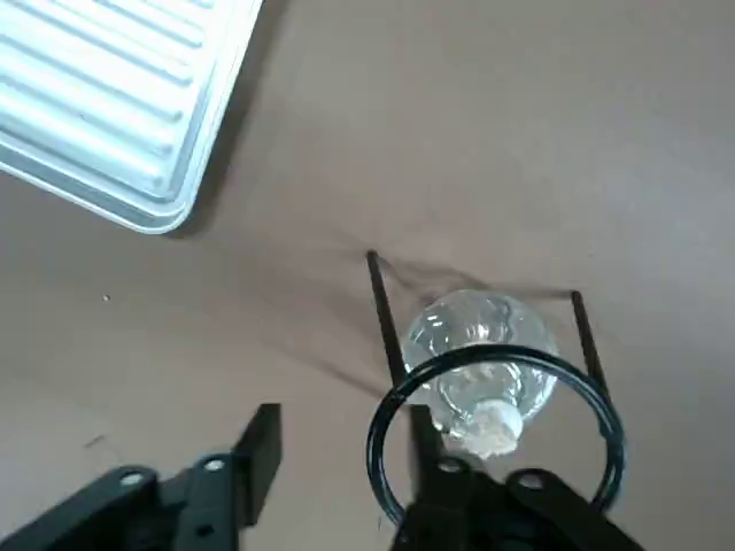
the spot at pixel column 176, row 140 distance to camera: 24.4 cm
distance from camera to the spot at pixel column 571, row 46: 21.6 cm
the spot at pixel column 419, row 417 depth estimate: 13.5 cm
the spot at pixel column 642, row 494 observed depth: 27.6 cm
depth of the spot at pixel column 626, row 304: 24.6 cm
